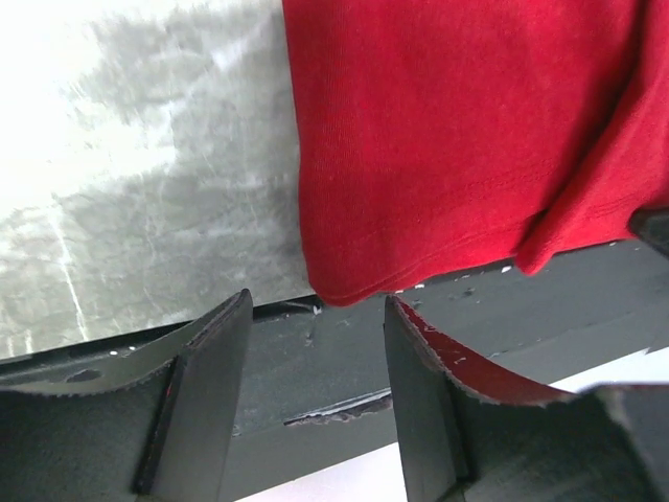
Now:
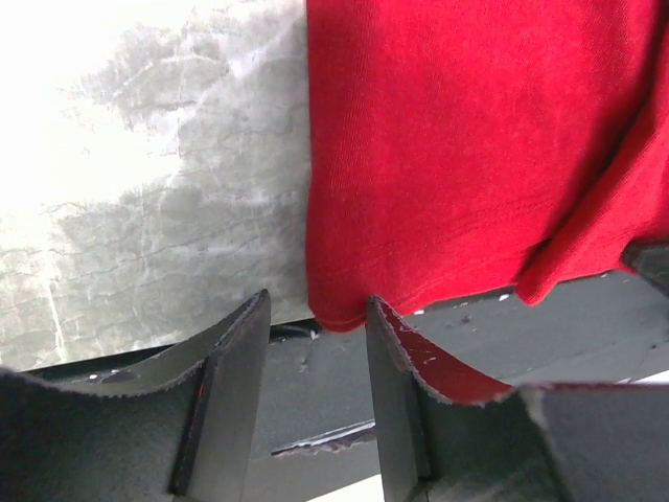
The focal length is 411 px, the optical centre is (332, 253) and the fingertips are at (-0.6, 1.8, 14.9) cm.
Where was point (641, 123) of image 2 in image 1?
[633, 88]
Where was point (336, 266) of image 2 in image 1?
[330, 243]
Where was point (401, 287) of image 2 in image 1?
[398, 261]
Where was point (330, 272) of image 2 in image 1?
[326, 250]
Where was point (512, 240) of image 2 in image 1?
[508, 211]
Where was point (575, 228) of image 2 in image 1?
[571, 197]
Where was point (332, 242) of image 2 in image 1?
[325, 220]
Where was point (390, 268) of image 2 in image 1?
[384, 243]
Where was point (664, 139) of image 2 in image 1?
[654, 101]
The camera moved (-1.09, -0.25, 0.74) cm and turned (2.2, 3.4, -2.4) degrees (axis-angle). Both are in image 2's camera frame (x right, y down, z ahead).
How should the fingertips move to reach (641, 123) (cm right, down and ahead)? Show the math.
In image 1: (633, 88)
Lens distortion: small
With the camera's turn undone = (633, 88) rotated by (-2.2, -3.4, 2.4) degrees = (599, 124)
Disparity in x = 599 - 641 = -42 px
Pixels from centre = 599 - 332 = 267 px
Depth = (focal length × move right - pixels from centre × move ahead) / disparity = (411 × (-1.09) - 267 × 0.74) / (-42) = (-447.99 - 197.58) / (-42) = -645.57 / (-42) = 15.4 cm
Right of the camera = (x - centre x) × depth / focal length = (641 - 332) × 15.4 / 411 = 11.6 cm
Down from the camera = (y - centre y) × depth / focal length = (123 - 253) × 15.4 / 411 = -4.9 cm
From the fingertips = (right, down, depth) - fingertips = (11.6, -4.9, 15.4) - (-0.6, 1.8, 14.9) = (12.2, -6.7, 0.5) cm
Would closing now pinch that exact spot? no
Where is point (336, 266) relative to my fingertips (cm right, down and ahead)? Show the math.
In image 1: (330, 243)
Lens distortion: small
With the camera's turn undone = (330, 243) rotated by (-2.2, -3.4, 2.4) degrees = (306, 258)
Disparity in x = 306 - 336 = -30 px
Pixels from centre = 306 - 332 = -26 px
Depth = (focal length × move right - pixels from centre × move ahead) / disparity = (411 × (-1.09) - (-26) × 0.74) / (-30) = (-447.99 - (-19.24)) / (-30) = -428.75 / (-30) = 14.3 cm
Right of the camera = (x - centre x) × depth / focal length = (336 - 332) × 14.3 / 411 = 0.1 cm
Down from the camera = (y - centre y) × depth / focal length = (266 - 253) × 14.3 / 411 = 0.5 cm
From the fingertips = (right, down, depth) - fingertips = (0.1, 0.5, 14.3) - (-0.6, 1.8, 14.9) = (0.7, -1.3, -0.6) cm
Would closing now pinch that exact spot? maybe
